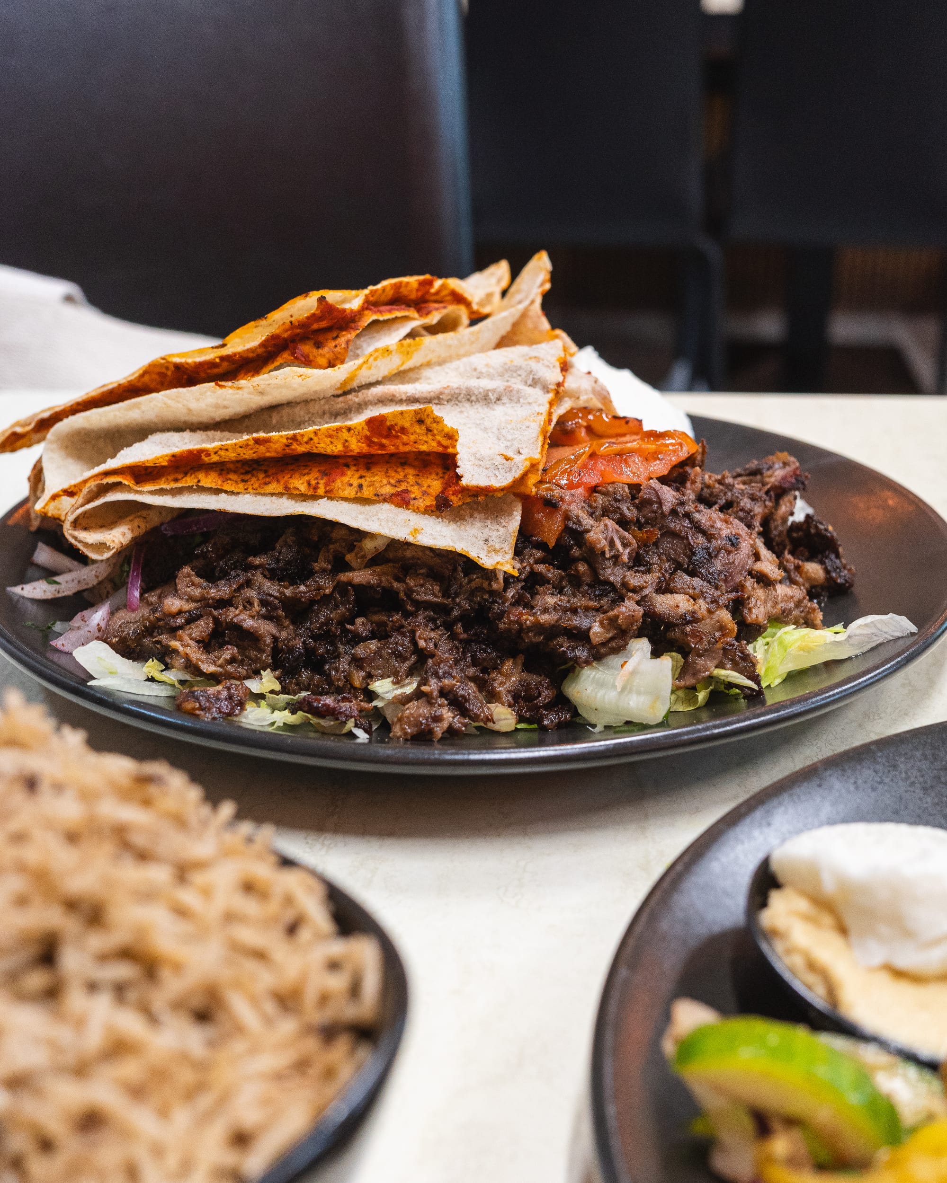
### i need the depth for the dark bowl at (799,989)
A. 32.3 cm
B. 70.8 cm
A. 32.3 cm

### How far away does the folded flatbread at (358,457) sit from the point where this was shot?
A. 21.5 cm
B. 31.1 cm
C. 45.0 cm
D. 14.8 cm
C. 45.0 cm

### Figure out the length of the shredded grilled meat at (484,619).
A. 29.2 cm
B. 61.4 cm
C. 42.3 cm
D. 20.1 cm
D. 20.1 cm

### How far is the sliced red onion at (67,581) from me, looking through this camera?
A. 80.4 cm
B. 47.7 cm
B. 47.7 cm

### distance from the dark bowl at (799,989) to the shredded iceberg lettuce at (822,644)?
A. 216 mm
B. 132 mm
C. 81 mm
B. 132 mm

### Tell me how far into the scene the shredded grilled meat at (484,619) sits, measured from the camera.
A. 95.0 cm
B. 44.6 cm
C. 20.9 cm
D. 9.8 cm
B. 44.6 cm

